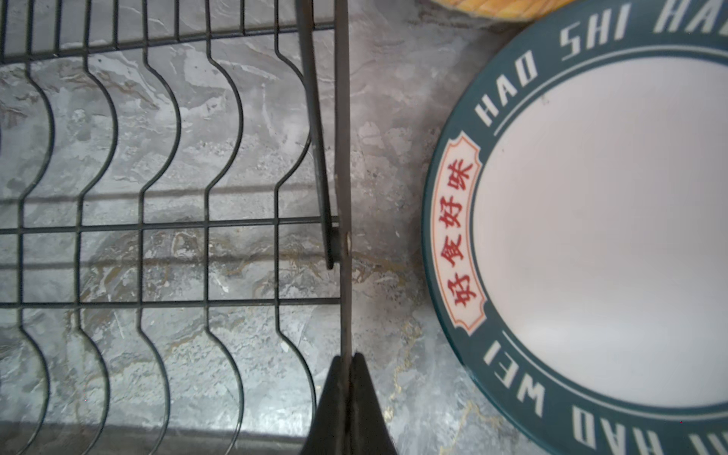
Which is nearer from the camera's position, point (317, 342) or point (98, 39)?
point (317, 342)

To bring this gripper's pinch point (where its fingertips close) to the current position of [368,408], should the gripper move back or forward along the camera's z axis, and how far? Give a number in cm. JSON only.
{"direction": "back", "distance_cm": 2.8}

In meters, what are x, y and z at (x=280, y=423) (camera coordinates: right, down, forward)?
(-0.036, 0.104, 0.141)

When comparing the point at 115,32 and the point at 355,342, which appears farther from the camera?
the point at 115,32

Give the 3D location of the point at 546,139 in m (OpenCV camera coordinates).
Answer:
(0.102, -0.040, 0.129)

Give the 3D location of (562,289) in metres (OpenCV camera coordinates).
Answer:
(0.111, 0.032, 0.131)

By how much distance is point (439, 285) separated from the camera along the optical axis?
0.118 meters

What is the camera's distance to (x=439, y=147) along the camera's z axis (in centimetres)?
11.8

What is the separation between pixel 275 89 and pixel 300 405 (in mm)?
169

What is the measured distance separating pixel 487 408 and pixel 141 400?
0.195m

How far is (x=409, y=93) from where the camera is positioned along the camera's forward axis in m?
0.141

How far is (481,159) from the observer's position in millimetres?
127

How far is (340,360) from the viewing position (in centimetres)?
8.7

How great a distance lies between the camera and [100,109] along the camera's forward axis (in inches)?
6.35

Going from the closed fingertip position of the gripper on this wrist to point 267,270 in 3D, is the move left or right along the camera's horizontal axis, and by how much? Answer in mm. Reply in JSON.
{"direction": "left", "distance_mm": 44}

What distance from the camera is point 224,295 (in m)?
0.148

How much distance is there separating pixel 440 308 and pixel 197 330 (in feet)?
0.443

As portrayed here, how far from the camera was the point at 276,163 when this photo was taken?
0.485 ft

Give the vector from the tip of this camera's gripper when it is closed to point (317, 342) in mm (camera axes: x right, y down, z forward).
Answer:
(-15, 12, 47)

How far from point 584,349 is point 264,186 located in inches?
7.28

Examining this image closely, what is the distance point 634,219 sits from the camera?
0.427 ft

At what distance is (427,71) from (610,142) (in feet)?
0.326

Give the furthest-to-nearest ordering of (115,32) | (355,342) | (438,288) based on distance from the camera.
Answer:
(115,32) > (355,342) > (438,288)

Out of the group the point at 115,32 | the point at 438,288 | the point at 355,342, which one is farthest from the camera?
the point at 115,32

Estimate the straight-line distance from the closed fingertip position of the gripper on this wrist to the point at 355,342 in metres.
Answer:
0.046

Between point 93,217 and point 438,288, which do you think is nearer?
point 438,288

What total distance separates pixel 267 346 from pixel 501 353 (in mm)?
120
